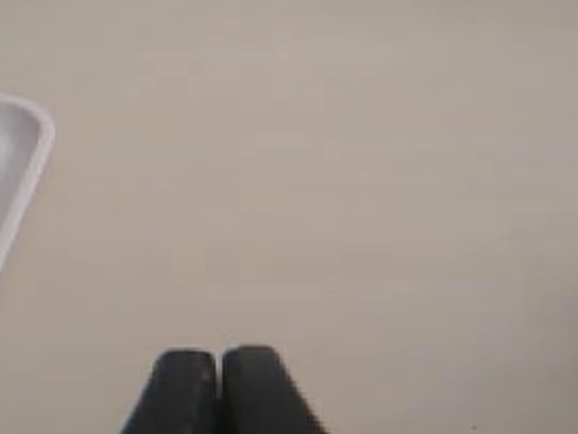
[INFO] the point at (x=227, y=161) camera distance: 46 cm
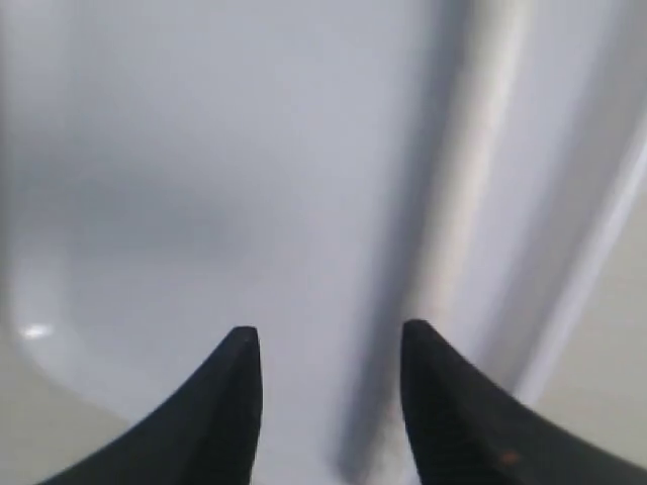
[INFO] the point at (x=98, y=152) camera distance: 18 cm
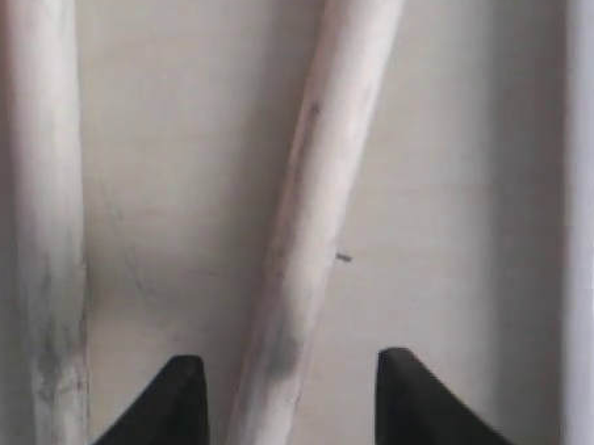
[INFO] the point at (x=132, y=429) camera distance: 9 cm
